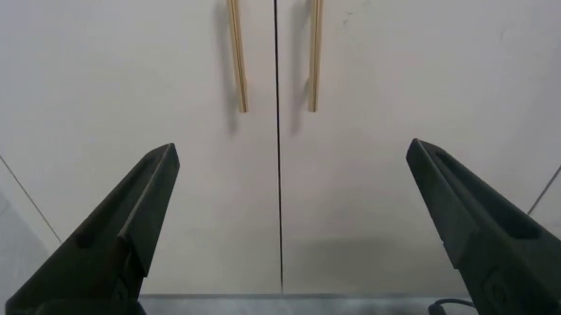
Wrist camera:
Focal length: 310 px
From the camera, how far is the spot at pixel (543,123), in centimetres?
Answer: I'd estimate 39.7 cm.
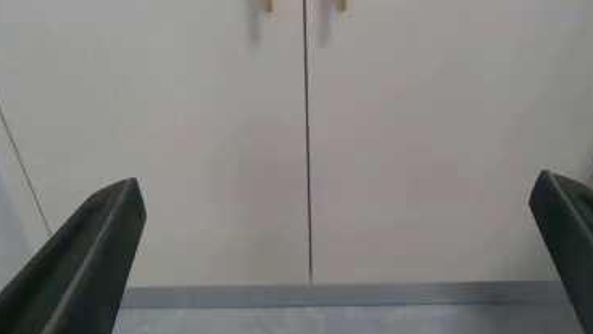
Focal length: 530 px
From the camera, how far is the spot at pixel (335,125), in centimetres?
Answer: I'd estimate 70.4 cm.
